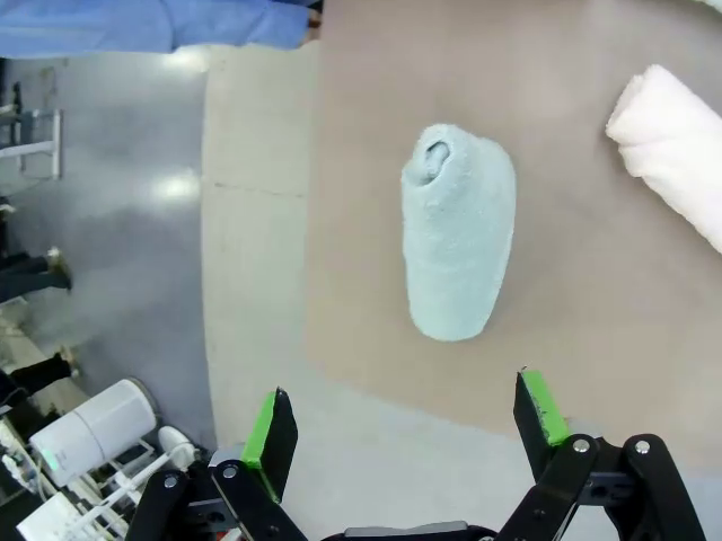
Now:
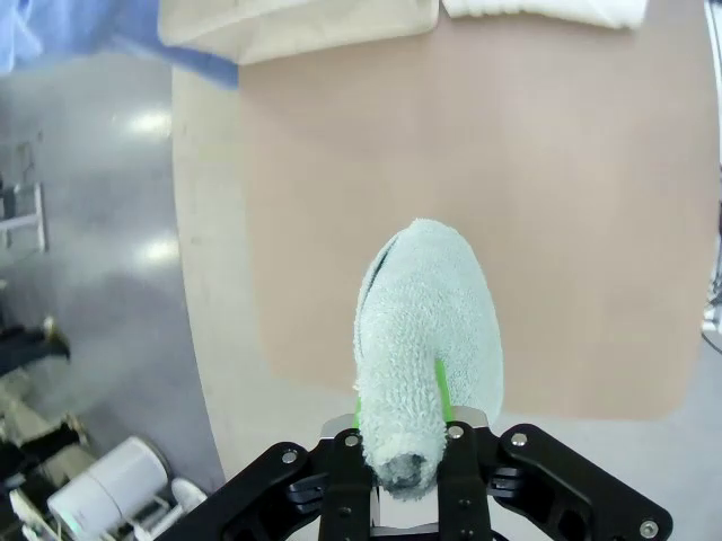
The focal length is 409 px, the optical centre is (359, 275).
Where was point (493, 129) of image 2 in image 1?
hidden
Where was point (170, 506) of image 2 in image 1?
[156, 453]
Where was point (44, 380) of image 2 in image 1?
[42, 309]
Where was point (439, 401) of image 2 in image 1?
moved
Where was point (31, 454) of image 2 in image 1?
[20, 386]
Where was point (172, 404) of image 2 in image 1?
[171, 350]
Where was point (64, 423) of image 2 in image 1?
[58, 353]
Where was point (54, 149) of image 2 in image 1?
[80, 73]
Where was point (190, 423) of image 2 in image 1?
[187, 372]
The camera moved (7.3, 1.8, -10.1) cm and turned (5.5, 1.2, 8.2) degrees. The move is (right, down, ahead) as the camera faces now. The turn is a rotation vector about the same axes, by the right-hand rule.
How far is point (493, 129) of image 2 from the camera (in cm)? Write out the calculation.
Match in image 1: hidden, so can't triangulate
Depth by eye ≈ 39.9 cm
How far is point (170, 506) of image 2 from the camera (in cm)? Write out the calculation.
Match in image 1: (156, 453)
Lens distortion: too large to triangulate
Depth by eye ≈ 243.9 cm
